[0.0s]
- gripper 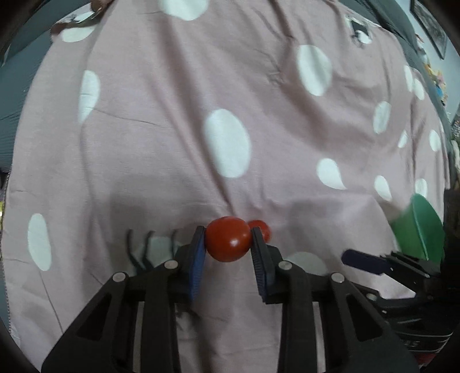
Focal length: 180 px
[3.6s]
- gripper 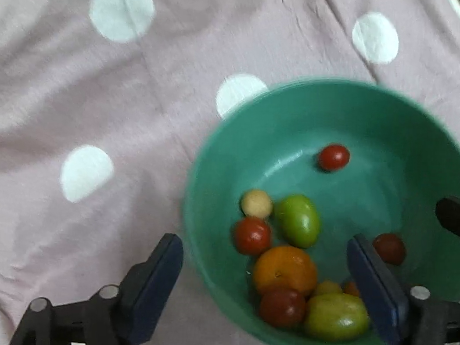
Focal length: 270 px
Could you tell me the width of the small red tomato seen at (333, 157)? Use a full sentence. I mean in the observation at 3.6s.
The small red tomato seen at (333, 157) is roughly 3.4 centimeters across.
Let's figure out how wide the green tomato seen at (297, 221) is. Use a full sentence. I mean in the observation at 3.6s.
The estimated width of the green tomato seen at (297, 221) is 3.4 centimeters.
